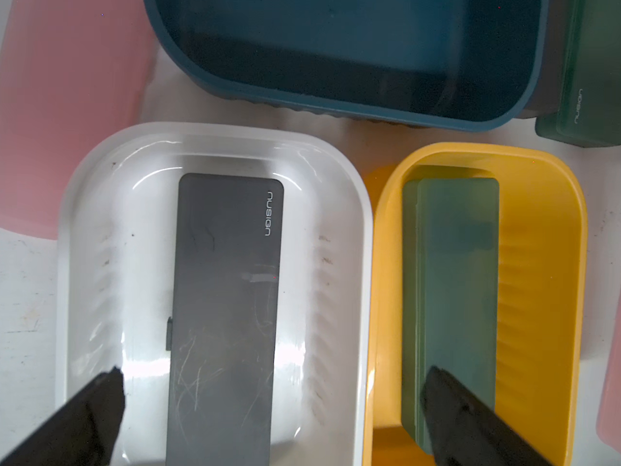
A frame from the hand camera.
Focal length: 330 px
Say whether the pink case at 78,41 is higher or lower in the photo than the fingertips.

higher

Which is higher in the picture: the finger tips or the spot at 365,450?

the finger tips

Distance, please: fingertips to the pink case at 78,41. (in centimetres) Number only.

20.9

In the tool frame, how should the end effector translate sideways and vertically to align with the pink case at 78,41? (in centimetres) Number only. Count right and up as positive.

[-11.8, 8.0]

